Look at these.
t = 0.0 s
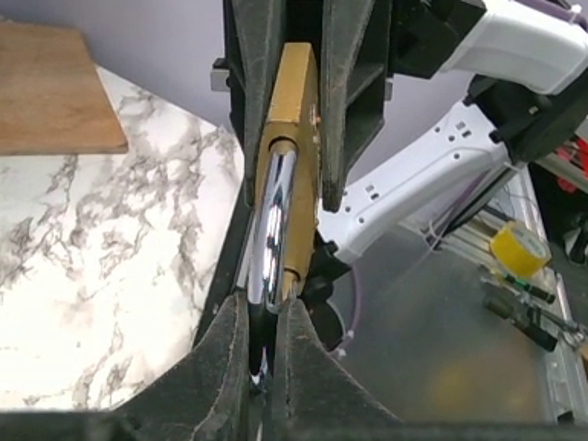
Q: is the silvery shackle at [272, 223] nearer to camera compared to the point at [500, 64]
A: yes
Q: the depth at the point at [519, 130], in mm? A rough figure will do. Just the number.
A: 543
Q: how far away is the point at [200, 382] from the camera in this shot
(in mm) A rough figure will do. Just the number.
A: 91
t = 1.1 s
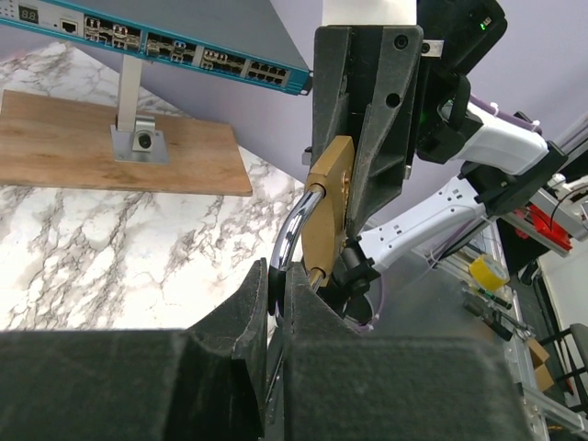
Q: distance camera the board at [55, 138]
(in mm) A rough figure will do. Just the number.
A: 632
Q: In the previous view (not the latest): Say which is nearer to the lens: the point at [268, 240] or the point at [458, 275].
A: point at [268, 240]
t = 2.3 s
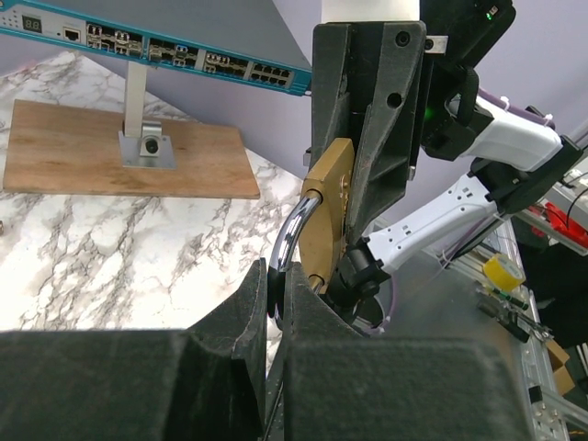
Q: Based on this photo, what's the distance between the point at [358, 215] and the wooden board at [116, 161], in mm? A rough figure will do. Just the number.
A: 617
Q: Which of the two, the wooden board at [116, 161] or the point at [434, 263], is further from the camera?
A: point at [434, 263]
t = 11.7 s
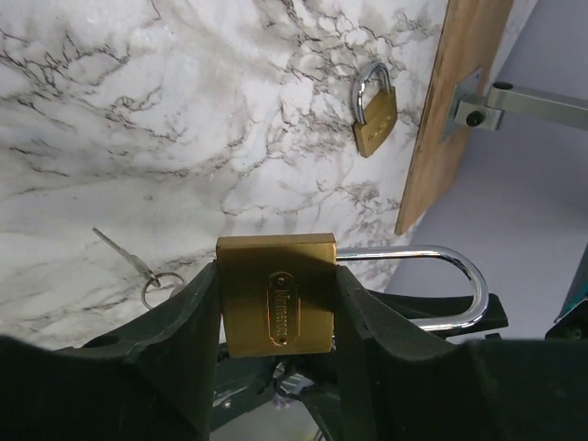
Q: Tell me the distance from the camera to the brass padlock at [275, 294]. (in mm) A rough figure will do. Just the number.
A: 145
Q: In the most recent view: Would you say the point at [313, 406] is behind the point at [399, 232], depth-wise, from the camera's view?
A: no
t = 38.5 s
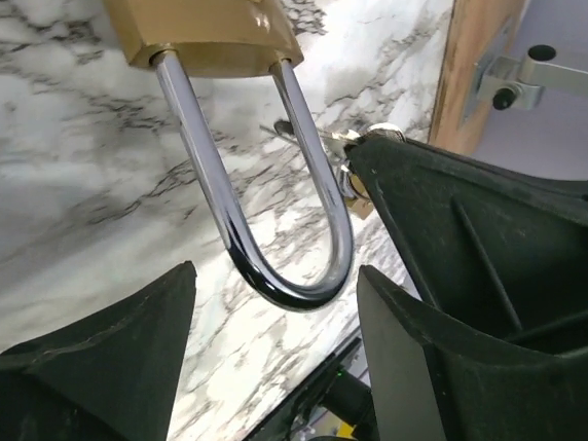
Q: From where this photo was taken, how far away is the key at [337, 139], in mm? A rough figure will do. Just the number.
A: 134
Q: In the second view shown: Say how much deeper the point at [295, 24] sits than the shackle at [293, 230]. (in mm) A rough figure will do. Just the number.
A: 563
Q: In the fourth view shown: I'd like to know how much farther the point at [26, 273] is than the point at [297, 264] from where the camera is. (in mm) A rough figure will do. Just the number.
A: 57
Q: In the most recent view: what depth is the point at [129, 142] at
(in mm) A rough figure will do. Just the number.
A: 139
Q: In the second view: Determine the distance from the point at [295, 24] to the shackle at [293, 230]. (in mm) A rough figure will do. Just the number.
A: 690
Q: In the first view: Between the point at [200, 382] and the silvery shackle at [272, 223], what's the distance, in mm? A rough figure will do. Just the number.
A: 58
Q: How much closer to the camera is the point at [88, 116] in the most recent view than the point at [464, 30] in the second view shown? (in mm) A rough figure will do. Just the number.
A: 132
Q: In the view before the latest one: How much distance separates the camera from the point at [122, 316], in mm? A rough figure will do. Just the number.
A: 266
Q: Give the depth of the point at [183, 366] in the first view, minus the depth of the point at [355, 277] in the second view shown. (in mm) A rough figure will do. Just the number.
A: -493
